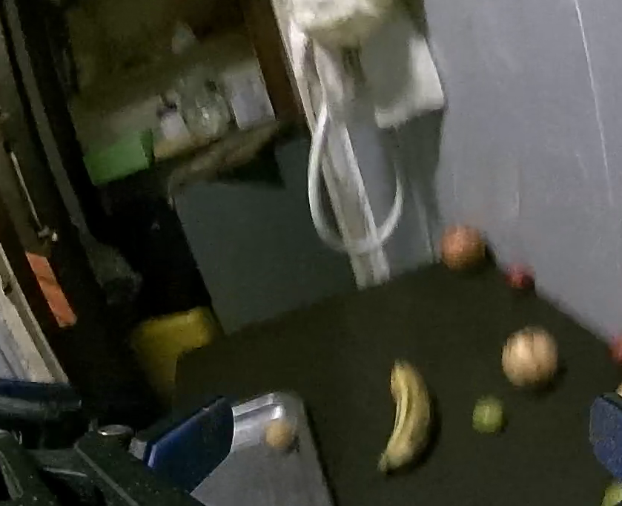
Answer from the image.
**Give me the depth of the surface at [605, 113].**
Depth: 15.9 inches.

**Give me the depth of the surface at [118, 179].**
Depth: 85.3 inches.

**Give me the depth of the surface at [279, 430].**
Depth: 20.7 inches.

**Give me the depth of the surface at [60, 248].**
Depth: 66.6 inches.

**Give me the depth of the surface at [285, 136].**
Depth: 57.4 inches.

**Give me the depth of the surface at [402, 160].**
Depth: 39.8 inches.

